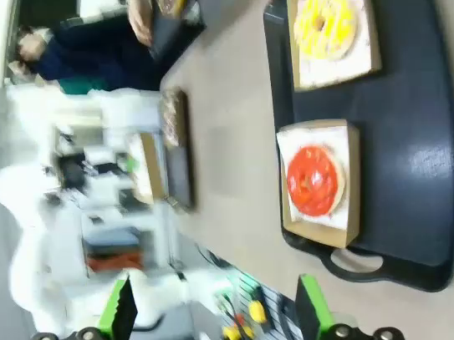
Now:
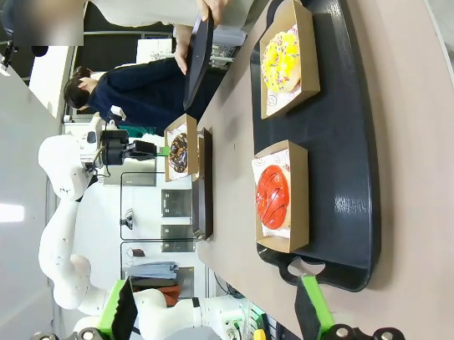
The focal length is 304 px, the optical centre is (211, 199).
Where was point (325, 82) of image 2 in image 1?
[390, 59]
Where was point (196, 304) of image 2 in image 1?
[183, 279]
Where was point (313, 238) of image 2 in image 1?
[365, 228]
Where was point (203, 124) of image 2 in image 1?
[178, 83]
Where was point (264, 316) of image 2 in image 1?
[259, 288]
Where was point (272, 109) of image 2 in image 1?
[309, 78]
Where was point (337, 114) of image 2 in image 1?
[405, 97]
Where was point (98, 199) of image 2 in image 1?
hidden
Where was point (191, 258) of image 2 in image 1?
[152, 221]
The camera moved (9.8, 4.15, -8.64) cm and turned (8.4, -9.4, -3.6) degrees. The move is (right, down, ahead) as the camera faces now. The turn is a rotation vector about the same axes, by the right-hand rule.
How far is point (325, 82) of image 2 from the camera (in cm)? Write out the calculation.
Same point in image 1: (390, 59)
Lens distortion: too large to triangulate
Estimated depth: about 32.8 cm
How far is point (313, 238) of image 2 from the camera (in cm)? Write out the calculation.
Same point in image 1: (365, 228)
Lens distortion: too large to triangulate
Estimated depth: about 36.7 cm
